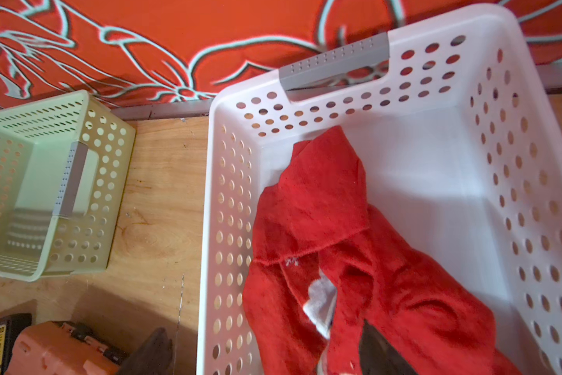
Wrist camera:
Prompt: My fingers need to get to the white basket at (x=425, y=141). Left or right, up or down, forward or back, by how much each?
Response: It needs 5.4 inches to the right, 0.9 inches up and 6.3 inches forward.

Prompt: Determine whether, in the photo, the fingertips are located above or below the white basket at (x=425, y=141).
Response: In the photo, the fingertips are below the white basket at (x=425, y=141).

